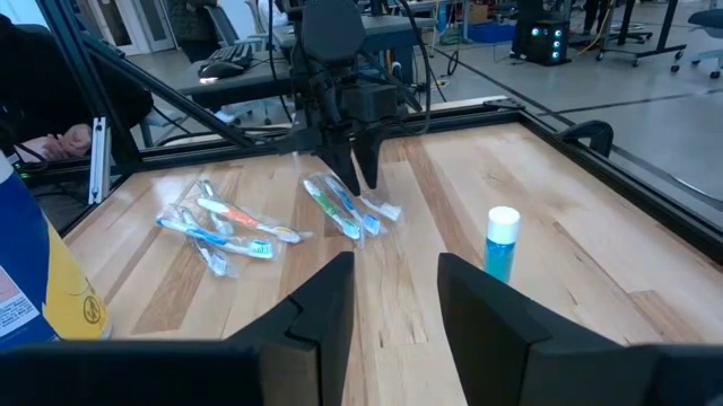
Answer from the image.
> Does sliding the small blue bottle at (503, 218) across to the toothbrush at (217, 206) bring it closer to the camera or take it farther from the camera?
Farther.
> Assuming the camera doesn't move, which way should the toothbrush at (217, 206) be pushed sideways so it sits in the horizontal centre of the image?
Right.
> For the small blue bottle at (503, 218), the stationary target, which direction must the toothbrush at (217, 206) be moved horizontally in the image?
Right.
